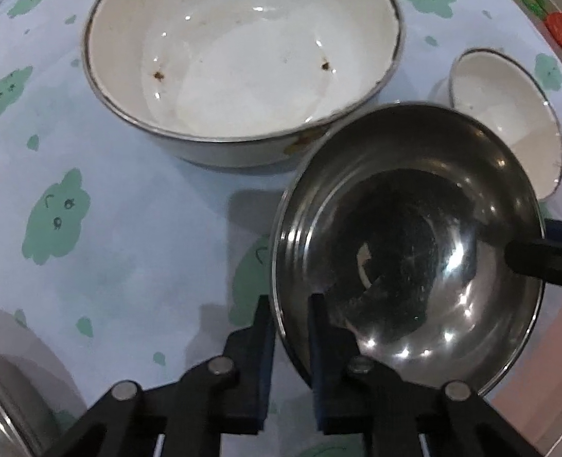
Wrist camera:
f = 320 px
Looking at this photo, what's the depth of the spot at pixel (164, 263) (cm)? 16.4
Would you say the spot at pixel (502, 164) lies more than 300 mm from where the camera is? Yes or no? No.
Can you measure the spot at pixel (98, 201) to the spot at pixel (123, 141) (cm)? 3.9
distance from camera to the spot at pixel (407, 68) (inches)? 7.5
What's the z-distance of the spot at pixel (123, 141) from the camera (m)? 0.171
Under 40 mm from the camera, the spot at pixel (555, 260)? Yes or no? No.
